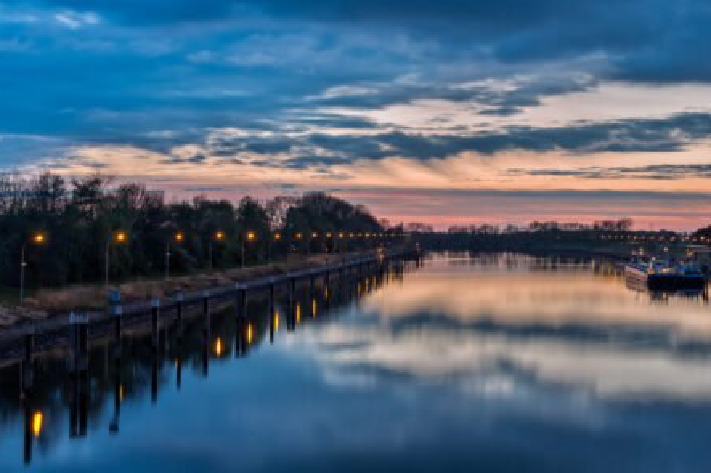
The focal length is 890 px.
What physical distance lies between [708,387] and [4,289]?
43667 mm

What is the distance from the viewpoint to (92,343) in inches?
1600

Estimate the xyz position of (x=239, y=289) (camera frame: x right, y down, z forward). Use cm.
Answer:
(-708, 330, 5584)

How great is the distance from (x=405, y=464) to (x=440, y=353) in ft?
67.2

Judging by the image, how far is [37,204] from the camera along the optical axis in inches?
3037

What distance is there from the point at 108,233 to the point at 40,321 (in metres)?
25.0

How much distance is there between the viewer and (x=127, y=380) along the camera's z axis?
33.0m

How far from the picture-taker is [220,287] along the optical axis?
69833 millimetres

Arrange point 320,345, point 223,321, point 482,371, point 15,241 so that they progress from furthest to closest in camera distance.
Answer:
point 15,241 > point 223,321 > point 320,345 > point 482,371

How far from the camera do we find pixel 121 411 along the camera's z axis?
92.4 feet

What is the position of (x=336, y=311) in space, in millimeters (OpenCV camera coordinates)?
(-1309, 5344, 63068)

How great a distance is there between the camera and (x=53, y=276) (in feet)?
217

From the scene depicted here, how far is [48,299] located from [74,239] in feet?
66.9

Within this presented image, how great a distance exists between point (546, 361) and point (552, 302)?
3469cm

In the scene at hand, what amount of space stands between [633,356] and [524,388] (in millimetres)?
10133

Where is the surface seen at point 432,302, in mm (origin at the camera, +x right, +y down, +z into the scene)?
(6363, 5430, 72876)

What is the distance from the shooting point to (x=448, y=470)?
20.7 m

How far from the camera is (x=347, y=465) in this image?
21.6 meters

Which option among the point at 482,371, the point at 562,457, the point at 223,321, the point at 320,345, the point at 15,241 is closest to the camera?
the point at 562,457

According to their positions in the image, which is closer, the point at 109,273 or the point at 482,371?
the point at 482,371

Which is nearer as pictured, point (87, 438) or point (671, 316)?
point (87, 438)

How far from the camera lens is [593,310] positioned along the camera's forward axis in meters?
64.4
